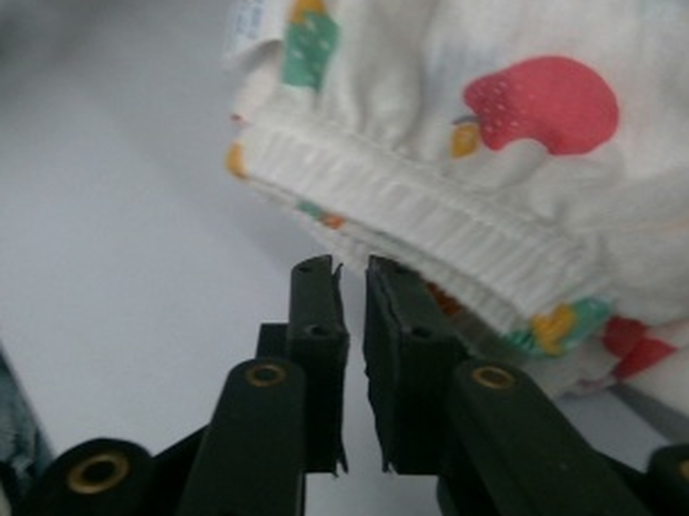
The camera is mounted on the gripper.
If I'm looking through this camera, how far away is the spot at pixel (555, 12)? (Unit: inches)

Roughly 4.7 in.

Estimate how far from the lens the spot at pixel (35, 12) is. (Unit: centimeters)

Roughly 22.0 cm.

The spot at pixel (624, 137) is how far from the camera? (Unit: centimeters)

Roughly 10.9 cm.

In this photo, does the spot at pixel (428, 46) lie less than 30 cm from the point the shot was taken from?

Yes.

